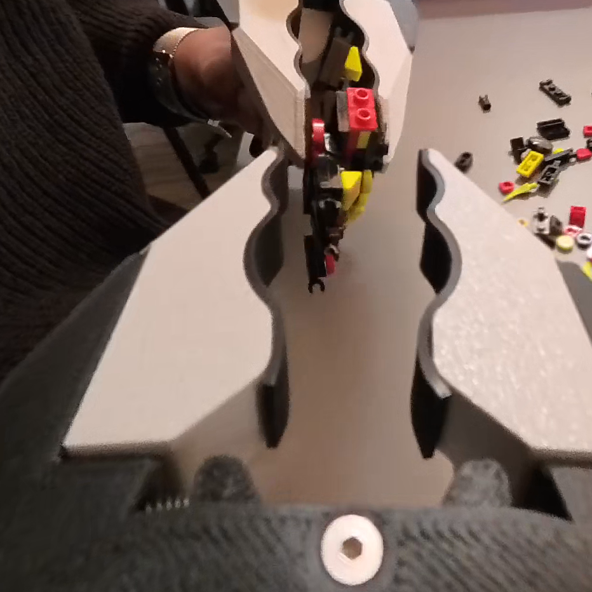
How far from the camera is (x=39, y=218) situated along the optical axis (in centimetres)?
22.7

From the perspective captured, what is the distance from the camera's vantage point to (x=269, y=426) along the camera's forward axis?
3.17 inches

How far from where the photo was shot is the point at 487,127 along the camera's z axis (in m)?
0.319

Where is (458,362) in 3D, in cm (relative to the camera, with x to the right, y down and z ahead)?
(2.4, 0.9, 7.4)

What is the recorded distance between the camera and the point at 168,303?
8.7 centimetres

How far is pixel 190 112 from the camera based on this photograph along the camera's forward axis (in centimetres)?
32.2

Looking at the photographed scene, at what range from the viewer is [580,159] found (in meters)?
0.279

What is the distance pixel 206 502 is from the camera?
6.4 centimetres

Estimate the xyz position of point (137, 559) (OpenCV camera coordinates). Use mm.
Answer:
(-15, 24, 57)

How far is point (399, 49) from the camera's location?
0.190m

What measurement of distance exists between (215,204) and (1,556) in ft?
0.214

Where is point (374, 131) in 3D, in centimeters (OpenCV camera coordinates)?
(2.4, -5.0, 14.4)

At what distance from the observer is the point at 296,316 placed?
0.901ft
